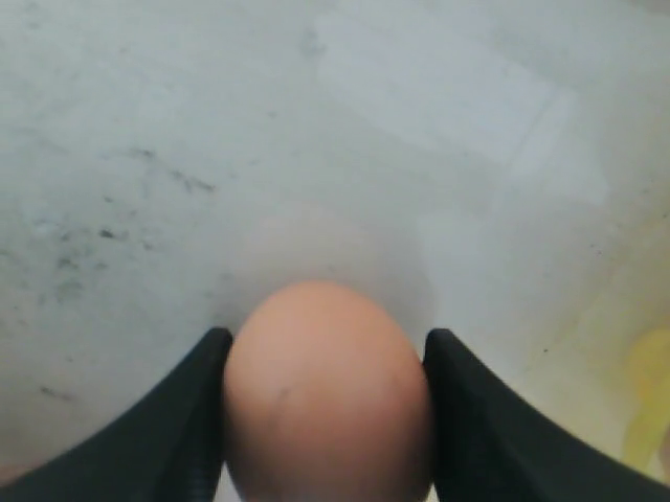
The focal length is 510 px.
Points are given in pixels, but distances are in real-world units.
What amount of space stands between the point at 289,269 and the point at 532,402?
0.07 m

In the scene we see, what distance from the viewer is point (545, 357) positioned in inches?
5.01

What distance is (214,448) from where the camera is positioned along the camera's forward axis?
100 millimetres

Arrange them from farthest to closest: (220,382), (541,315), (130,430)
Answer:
(541,315) → (220,382) → (130,430)

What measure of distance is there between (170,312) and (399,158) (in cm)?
5.9

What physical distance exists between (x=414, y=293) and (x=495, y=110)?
4.3cm

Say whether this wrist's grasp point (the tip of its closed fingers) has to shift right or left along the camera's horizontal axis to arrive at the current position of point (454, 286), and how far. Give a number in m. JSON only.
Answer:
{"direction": "right", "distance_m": 0.028}

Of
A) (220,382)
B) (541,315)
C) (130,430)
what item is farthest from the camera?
(541,315)

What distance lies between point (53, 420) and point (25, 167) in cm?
6.1

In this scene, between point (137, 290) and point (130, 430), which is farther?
point (137, 290)

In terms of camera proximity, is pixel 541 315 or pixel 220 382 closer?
pixel 220 382

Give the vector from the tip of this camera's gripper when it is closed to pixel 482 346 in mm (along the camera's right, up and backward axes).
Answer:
(36, 3, -4)

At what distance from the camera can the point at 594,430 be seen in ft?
0.45

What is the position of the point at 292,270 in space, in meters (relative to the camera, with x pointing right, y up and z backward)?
(-0.009, -0.009, -0.112)

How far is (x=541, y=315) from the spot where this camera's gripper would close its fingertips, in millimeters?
51

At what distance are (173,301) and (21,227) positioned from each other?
0.03 meters

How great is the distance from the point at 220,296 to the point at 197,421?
30 millimetres

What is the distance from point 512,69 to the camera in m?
0.10

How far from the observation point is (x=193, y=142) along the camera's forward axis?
10.1cm

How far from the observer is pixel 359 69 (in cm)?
9.7

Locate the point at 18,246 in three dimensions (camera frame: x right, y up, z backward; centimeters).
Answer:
(-6.4, -0.4, -10.5)

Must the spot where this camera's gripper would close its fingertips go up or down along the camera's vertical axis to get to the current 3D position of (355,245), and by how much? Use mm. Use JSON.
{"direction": "up", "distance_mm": 28}

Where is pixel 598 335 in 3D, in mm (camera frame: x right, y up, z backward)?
(64, -26, -126)

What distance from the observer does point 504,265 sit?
0.12m

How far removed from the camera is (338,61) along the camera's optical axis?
96mm

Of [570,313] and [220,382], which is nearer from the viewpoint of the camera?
[220,382]

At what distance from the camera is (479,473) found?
3.26 inches
